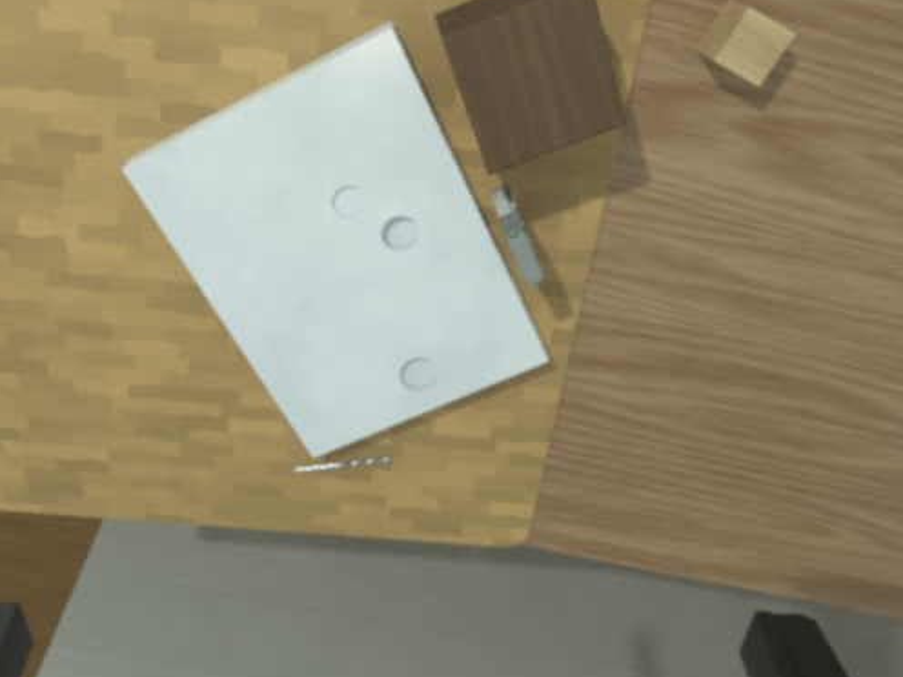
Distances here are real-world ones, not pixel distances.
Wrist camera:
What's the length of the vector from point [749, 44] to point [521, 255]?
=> ~134 millimeters.
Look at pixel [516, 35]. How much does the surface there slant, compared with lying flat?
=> ~0 deg.
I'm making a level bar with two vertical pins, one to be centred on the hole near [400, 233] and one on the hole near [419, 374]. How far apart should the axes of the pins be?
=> ~81 millimeters.
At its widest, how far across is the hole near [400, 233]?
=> ~18 millimeters.
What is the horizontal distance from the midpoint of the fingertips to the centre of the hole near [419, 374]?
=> ~157 millimeters.
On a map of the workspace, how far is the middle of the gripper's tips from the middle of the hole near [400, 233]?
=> ~76 millimeters.
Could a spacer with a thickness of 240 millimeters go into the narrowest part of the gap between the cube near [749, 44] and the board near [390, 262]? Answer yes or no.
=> No.
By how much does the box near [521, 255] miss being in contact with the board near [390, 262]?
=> ~7 millimeters.
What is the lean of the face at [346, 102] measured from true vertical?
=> ~90 deg.
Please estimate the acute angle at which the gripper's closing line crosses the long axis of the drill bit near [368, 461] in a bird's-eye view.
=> ~9 deg.
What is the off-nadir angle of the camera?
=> ~29 deg.
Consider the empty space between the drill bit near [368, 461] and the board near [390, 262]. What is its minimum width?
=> ~16 millimeters.
